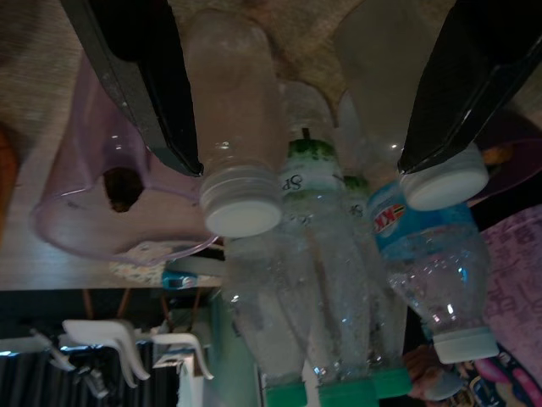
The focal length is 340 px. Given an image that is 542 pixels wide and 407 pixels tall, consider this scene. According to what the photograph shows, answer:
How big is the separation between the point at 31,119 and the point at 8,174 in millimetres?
47

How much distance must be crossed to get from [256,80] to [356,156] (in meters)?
0.128

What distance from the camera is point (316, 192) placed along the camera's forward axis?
20.7 centimetres

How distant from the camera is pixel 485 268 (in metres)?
0.181

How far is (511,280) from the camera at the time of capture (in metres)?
0.519

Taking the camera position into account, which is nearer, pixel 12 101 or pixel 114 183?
pixel 114 183

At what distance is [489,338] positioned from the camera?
0.172 metres

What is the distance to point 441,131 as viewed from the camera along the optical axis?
0.083 meters

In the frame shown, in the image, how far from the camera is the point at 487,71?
65mm

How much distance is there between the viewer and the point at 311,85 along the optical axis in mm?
254

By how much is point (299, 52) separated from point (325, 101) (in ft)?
0.170

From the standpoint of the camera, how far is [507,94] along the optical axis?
0.069 metres

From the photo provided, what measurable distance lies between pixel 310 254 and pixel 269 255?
1.41 inches

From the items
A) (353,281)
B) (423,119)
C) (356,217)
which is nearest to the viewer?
(423,119)

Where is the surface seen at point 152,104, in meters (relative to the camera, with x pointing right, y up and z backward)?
(-0.025, 0.022, -0.070)

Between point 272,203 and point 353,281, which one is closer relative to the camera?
point 272,203

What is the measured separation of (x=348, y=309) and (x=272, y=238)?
0.207 feet

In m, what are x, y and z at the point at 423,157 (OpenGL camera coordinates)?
(0.043, 0.014, -0.094)

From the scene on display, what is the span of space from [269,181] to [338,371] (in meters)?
0.109

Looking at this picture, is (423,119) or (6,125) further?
(6,125)

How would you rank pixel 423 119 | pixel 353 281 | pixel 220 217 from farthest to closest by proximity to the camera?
1. pixel 353 281
2. pixel 220 217
3. pixel 423 119

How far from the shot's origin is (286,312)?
0.663ft

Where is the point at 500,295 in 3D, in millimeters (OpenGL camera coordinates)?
(363, -138, -527)
